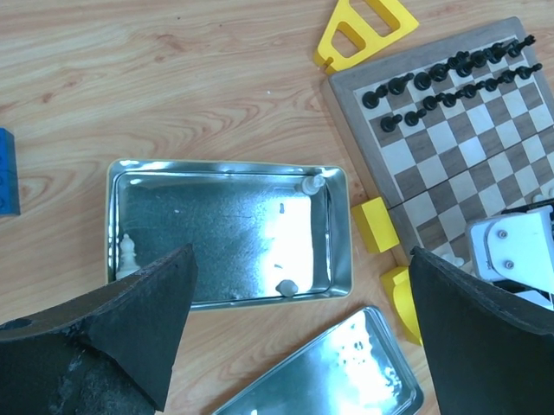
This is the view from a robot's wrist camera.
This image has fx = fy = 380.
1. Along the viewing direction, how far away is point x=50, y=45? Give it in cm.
about 32.3 cm
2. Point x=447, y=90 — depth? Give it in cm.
about 39.9 cm
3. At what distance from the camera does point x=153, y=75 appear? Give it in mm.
about 342 mm
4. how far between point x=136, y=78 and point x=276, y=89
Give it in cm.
about 12.7 cm
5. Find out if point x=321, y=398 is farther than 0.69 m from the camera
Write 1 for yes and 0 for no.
0
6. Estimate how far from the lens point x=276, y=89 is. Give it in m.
about 0.372 m
